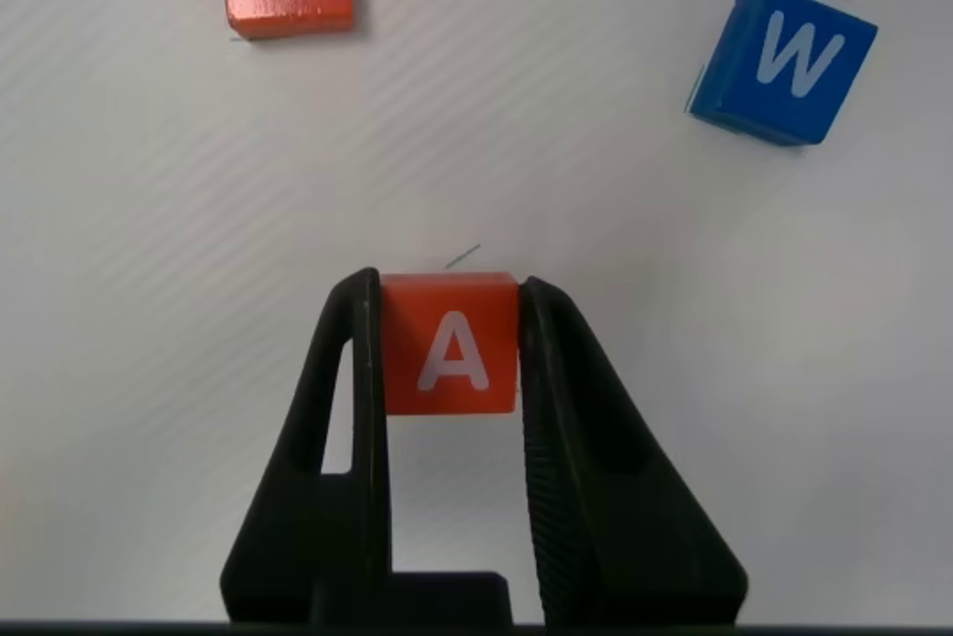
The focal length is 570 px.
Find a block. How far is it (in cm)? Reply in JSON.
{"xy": [789, 53], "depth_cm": 13.8}
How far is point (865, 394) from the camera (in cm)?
17.7
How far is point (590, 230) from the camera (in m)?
0.163
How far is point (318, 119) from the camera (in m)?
0.154
